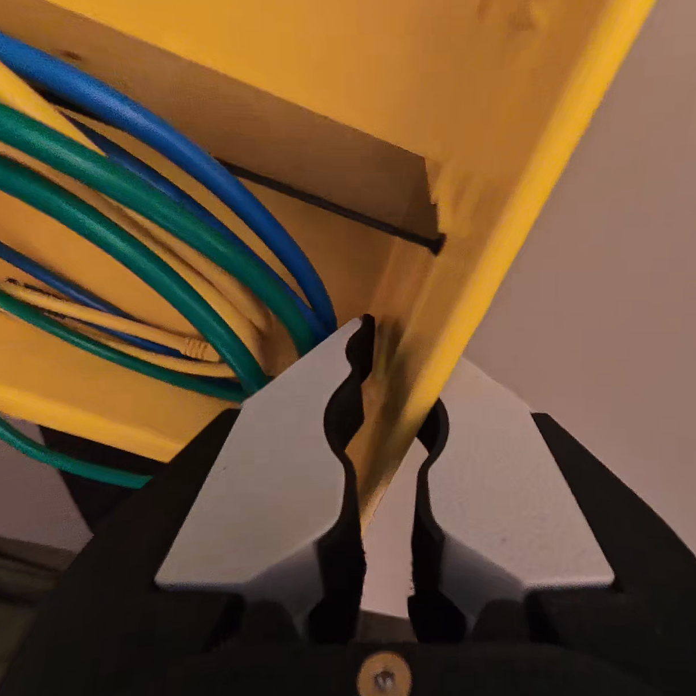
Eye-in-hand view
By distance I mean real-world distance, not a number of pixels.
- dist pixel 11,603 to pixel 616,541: 554mm
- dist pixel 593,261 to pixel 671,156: 42mm
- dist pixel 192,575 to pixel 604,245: 174mm
